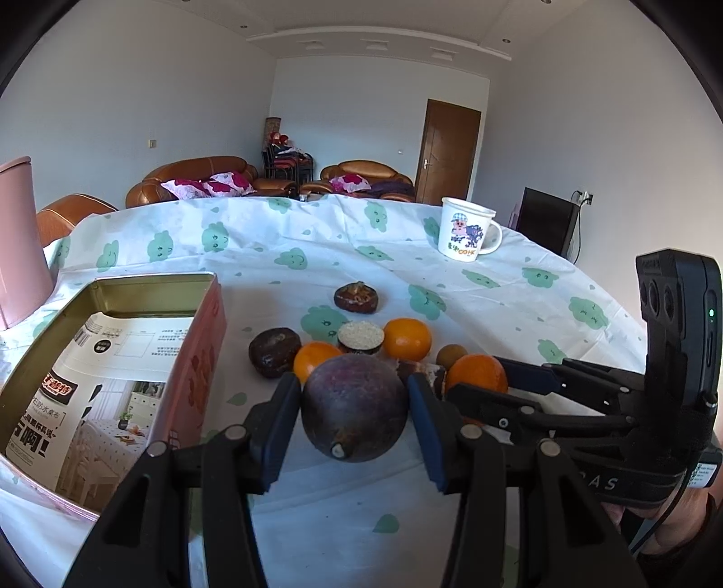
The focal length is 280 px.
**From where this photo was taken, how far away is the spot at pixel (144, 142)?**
173.4 centimeters

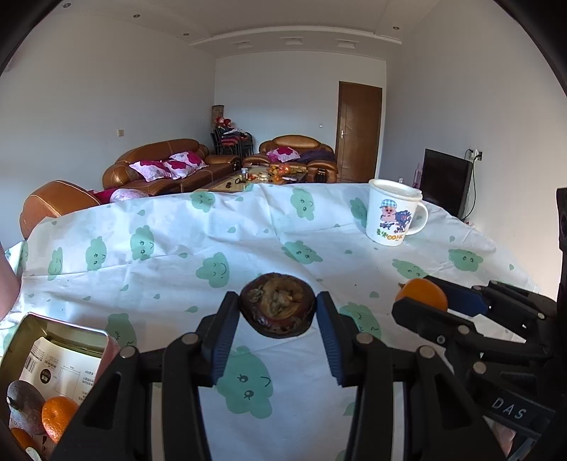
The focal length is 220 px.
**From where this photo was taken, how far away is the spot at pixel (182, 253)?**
29.7 centimeters

